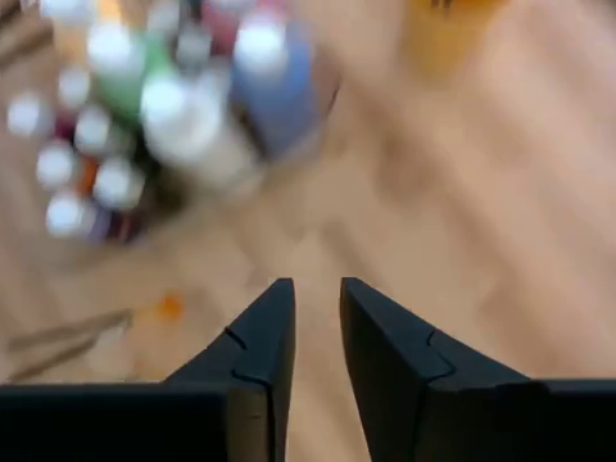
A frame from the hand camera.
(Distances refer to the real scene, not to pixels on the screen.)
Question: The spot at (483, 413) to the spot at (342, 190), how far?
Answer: The vector from the spot at (483, 413) to the spot at (342, 190) has a length of 33.3 centimetres.

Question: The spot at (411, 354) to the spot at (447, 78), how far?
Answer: The vector from the spot at (411, 354) to the spot at (447, 78) has a length of 36.6 centimetres.

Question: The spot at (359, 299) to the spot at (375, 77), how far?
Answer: The vector from the spot at (359, 299) to the spot at (375, 77) has a length of 33.7 centimetres.

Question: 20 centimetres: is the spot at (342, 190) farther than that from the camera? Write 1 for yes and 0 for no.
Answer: 1

